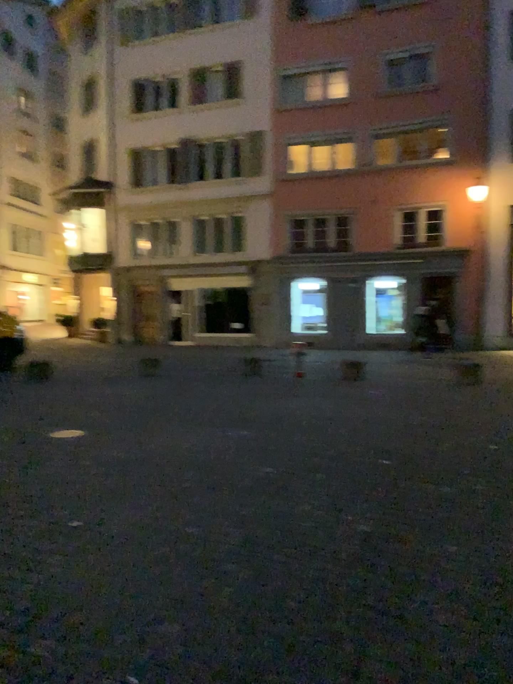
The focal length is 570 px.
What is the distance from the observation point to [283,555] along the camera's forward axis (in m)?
2.96

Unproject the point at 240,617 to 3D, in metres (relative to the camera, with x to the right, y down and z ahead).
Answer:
(-0.06, 1.19, 2.39)

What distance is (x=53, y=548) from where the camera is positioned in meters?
3.09

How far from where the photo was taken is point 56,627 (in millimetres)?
2326

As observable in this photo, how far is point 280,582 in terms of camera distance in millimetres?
2682

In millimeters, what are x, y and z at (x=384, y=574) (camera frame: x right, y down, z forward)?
(626, 1161, 2738)

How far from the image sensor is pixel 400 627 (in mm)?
2285

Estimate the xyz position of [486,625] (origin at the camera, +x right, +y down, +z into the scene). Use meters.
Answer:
(0.93, 1.17, 2.27)

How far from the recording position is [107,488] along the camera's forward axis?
4.03m

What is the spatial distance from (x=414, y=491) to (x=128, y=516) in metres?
1.91

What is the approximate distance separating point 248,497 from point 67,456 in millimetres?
1855

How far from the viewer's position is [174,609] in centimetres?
246

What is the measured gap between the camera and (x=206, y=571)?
2.79 m

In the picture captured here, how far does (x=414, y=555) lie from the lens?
2922mm
